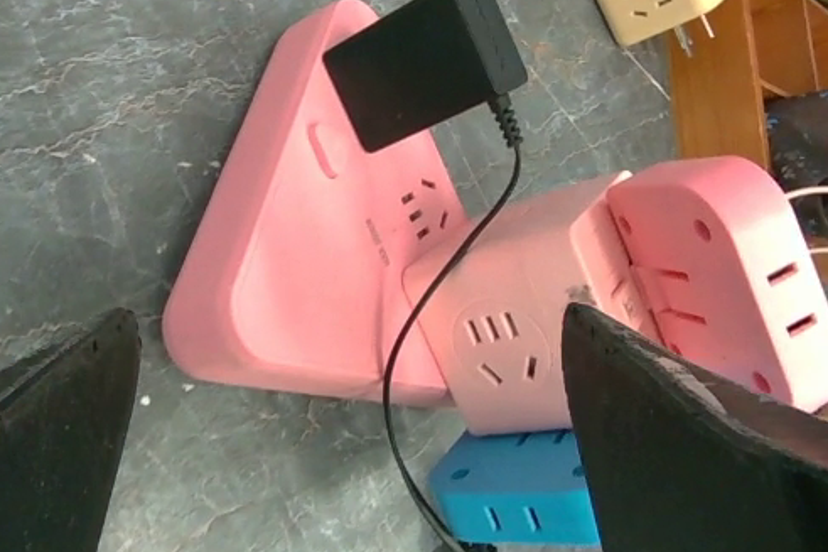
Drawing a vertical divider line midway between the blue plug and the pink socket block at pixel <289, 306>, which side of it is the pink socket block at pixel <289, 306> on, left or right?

Left.

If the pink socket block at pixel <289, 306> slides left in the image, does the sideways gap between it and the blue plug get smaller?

No.

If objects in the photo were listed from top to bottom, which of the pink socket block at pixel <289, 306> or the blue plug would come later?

The blue plug.

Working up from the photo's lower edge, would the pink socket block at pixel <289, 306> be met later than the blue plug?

Yes.

